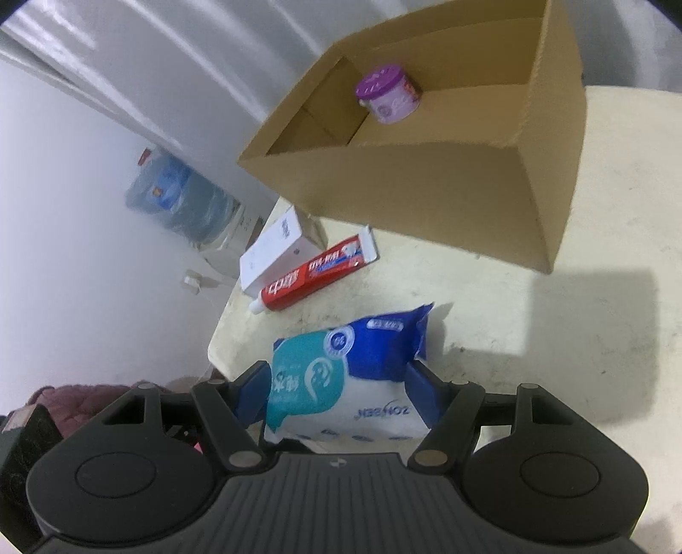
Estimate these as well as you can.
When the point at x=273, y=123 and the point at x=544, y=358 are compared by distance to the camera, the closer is the point at x=544, y=358.
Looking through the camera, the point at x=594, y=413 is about 11.9 centimetres away.
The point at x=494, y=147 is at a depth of 10.7 centimetres.
